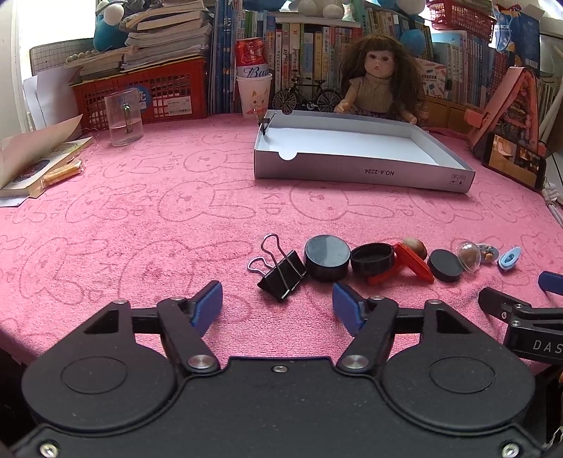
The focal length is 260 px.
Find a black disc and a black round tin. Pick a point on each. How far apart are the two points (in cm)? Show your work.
Black disc: at (445, 264), depth ≈ 18.4 cm
Black round tin: at (328, 257), depth ≈ 17.7 cm
Difference across the image ≈ 10.5 cm
Depth difference = 18.4 - 17.7 = 0.7 cm
Distance = sqrt(difference across the image^2 + depth difference^2) = sqrt(10.5^2 + 0.7^2) = 10.5 cm
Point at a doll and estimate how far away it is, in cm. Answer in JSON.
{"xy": [375, 75], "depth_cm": 46.2}
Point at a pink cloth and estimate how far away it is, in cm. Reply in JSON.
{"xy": [140, 229], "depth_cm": 22.1}
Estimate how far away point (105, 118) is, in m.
0.531
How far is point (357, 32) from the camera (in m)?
0.484
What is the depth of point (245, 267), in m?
0.191
